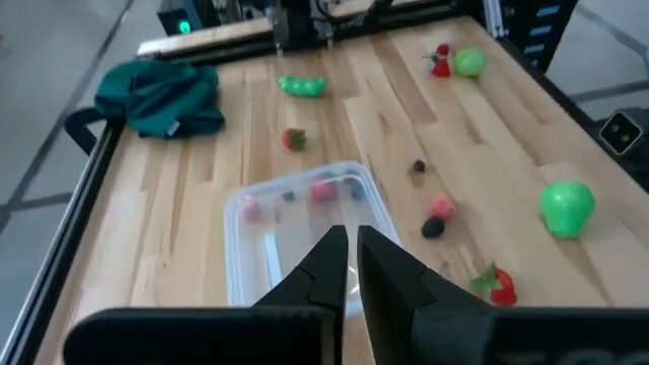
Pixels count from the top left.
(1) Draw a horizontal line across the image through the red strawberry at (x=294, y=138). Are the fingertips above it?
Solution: No.
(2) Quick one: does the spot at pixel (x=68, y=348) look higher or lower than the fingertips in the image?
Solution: Lower.
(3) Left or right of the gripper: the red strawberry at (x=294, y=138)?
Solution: Left.
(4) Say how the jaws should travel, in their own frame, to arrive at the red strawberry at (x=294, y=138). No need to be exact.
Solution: 2 inches to the left, 2 inches down and 16 inches forward.
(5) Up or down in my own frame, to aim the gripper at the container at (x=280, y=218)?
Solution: Down.
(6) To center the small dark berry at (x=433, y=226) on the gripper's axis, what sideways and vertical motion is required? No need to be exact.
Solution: 4 inches to the right and 5 inches down.
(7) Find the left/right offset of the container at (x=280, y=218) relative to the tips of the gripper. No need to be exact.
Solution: 3 inches to the left.
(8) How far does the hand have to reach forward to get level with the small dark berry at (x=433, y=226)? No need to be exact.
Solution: About 10 inches.
